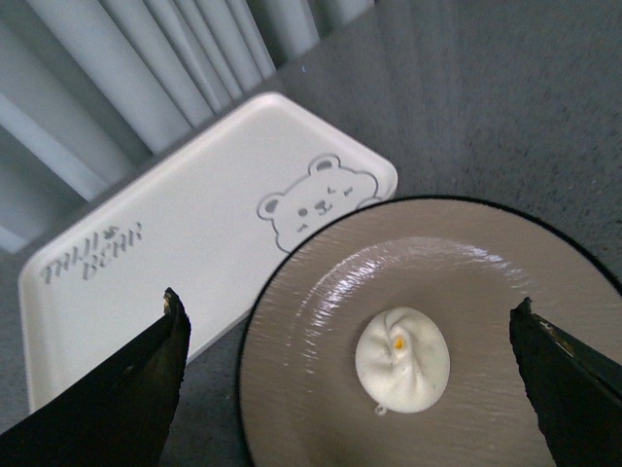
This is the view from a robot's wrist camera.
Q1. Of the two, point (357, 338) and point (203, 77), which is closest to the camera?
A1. Closer: point (357, 338)

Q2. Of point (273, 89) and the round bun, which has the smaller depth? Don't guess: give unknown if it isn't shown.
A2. It looks like the round bun is nearer.

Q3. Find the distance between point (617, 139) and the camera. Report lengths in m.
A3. Looks like 0.305 meters.

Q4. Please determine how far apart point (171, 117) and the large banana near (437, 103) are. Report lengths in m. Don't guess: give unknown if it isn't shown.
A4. unknown

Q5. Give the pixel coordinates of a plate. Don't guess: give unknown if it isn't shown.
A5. (485, 252)

